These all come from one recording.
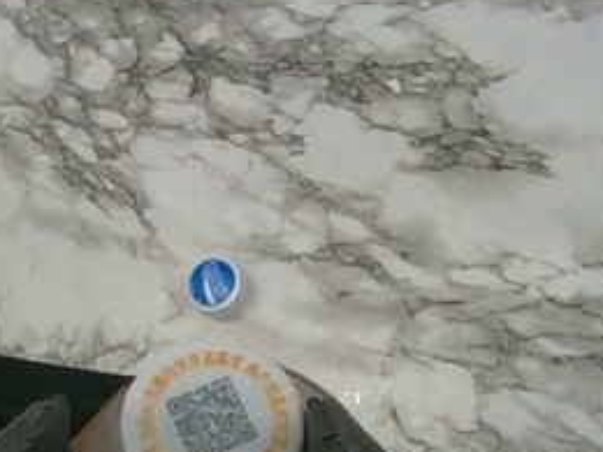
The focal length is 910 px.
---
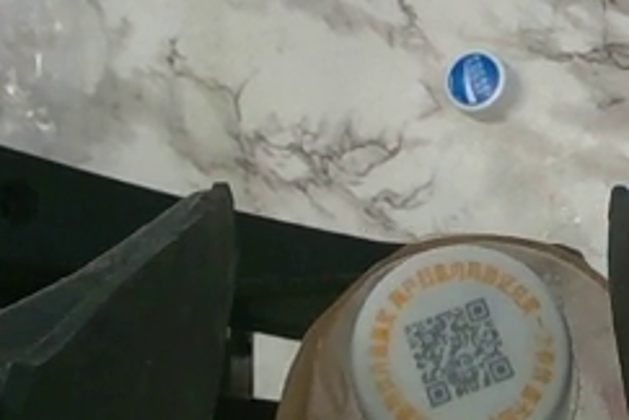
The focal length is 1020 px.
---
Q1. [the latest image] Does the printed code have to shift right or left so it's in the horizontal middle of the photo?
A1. Left.

